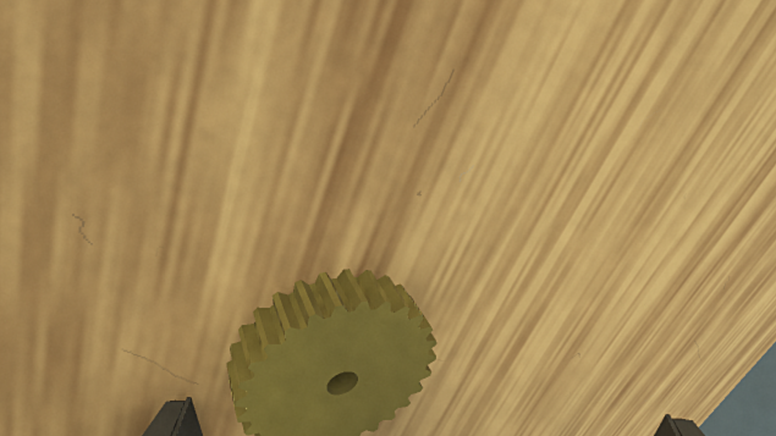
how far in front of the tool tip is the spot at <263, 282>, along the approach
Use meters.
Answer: 0.009
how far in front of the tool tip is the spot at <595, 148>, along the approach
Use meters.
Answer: 0.041
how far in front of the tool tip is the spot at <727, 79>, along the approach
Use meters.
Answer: 0.056
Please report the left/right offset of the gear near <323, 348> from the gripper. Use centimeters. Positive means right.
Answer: -2.2
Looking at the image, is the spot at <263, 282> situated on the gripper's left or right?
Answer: left
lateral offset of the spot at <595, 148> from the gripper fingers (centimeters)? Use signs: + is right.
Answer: 3.9
